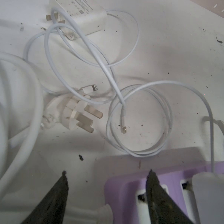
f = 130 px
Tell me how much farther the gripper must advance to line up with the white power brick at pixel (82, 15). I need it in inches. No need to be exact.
5 inches
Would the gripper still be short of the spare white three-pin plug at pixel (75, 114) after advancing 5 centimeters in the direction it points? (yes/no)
no
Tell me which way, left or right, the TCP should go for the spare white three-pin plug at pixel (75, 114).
left
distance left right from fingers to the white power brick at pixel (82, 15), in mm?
left by 26 millimeters
